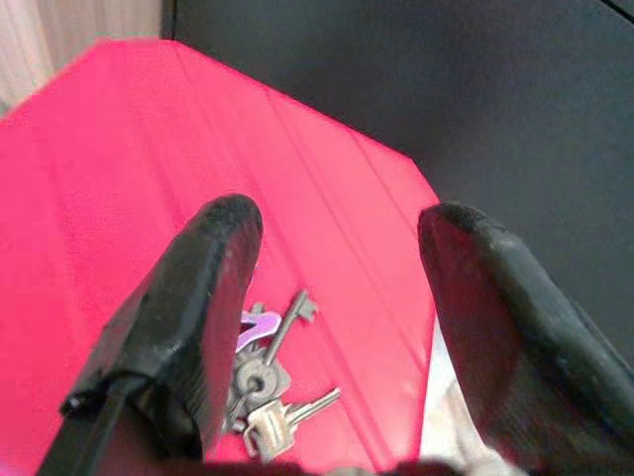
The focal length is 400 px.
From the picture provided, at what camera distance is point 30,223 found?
0.556 ft

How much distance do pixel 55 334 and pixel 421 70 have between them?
373mm

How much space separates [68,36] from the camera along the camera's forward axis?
42.5 cm

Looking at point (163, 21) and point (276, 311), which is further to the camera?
point (163, 21)

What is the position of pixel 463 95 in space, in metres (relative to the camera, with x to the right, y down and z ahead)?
(0.147, -0.130, 0.385)

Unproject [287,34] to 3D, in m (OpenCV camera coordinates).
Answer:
(-0.028, -0.217, 0.441)

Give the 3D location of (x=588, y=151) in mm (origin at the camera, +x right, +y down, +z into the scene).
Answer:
(250, -70, 354)

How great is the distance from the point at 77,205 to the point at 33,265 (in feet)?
0.113

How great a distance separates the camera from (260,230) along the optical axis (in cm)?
9.6

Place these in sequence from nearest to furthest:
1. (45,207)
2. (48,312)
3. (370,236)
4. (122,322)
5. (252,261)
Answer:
(122,322)
(252,261)
(48,312)
(45,207)
(370,236)

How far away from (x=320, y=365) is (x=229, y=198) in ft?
0.406

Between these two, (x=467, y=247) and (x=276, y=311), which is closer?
(x=467, y=247)

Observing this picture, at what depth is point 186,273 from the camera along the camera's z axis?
0.204ft

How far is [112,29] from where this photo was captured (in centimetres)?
46.4

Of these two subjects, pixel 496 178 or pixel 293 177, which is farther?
pixel 496 178

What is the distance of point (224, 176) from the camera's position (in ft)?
0.739

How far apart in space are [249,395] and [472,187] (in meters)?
0.359

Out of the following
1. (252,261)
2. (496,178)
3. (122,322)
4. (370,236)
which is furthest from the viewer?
(496,178)

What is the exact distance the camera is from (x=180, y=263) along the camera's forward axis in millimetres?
64

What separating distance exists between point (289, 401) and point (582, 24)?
34.7 centimetres

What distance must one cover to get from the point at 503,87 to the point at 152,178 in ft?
1.047

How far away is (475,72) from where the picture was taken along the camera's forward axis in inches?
14.42

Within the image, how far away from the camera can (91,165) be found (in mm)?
198
